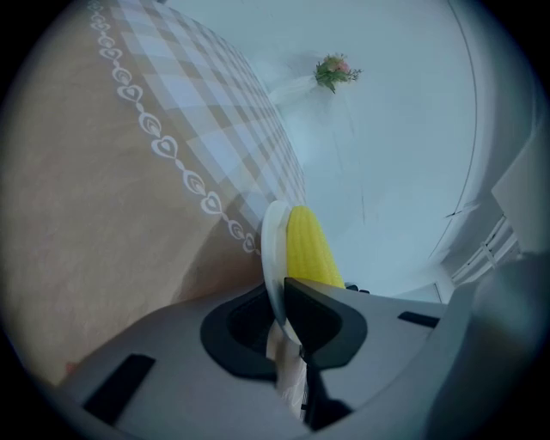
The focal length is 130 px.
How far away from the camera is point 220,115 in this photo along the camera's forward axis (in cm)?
11.9

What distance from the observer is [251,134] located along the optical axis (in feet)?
0.602

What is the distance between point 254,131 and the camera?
0.199 m

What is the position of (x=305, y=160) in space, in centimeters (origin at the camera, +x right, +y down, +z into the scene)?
(14.2, -29.1, 62.5)

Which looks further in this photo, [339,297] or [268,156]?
[268,156]

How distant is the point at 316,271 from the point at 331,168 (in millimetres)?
655

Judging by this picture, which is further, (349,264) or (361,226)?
(349,264)

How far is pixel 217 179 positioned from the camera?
0.103 m

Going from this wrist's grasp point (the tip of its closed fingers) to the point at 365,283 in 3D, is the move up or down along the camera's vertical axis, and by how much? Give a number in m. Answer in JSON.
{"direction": "down", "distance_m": 0.866}

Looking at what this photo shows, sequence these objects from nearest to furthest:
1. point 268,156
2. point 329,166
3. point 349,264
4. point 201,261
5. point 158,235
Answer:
point 158,235 → point 201,261 → point 268,156 → point 329,166 → point 349,264

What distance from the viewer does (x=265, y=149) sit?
22.6 cm

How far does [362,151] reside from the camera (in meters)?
0.537

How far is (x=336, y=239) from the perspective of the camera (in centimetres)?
98.8

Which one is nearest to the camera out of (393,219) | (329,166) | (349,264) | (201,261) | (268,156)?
(201,261)

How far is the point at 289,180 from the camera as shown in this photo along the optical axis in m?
0.326

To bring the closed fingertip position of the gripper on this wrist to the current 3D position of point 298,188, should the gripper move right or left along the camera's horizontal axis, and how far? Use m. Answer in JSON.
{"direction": "right", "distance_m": 0.058}

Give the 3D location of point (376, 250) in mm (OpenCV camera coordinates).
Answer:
(912, 312, 1004)

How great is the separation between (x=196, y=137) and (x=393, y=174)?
2.891 ft

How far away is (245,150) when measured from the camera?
0.156 m

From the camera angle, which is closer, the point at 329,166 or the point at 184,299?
the point at 184,299

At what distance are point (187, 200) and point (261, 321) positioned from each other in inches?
3.88

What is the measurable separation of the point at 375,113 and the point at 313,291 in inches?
28.71

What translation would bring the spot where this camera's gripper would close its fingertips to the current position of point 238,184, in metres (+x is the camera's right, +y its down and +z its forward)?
(-0.049, -0.087, 0.020)

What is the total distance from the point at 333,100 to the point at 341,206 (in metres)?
0.588

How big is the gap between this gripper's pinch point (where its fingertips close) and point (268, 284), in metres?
0.025

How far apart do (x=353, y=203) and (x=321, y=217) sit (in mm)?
231

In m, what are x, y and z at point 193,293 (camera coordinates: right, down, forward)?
(-0.050, 0.046, 0.063)
